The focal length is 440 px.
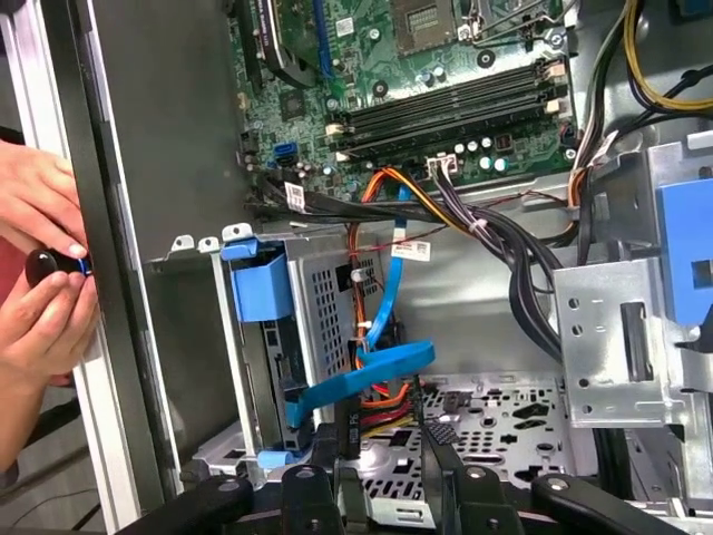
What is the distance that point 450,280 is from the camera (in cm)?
33.9

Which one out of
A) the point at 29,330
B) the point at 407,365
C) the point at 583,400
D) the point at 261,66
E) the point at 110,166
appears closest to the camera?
the point at 583,400

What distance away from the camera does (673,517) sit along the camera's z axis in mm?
154

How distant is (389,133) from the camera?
12.53 inches

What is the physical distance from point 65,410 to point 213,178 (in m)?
0.845

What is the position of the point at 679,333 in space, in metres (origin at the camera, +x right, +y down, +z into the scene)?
(0.112, 0.021, 0.151)

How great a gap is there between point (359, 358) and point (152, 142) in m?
0.174

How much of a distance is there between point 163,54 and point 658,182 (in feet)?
0.908

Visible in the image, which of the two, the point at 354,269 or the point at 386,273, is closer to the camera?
the point at 354,269

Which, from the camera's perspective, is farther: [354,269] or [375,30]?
[375,30]

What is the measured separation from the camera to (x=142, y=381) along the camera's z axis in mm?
228

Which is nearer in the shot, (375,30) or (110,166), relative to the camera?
(110,166)

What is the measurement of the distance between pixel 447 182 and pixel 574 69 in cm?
11.7

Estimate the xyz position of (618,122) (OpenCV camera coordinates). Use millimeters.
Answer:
(169, -96, 278)

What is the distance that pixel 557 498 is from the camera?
102 mm

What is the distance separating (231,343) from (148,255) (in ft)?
0.215

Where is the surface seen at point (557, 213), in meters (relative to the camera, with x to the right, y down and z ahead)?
(0.138, -0.040, 0.299)

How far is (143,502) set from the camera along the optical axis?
234 millimetres

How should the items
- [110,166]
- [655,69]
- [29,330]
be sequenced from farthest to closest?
[29,330], [655,69], [110,166]

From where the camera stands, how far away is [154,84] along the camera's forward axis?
26.0 cm

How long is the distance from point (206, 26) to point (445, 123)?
0.196 metres

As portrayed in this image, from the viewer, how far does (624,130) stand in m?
0.277

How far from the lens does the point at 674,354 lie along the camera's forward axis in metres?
0.152
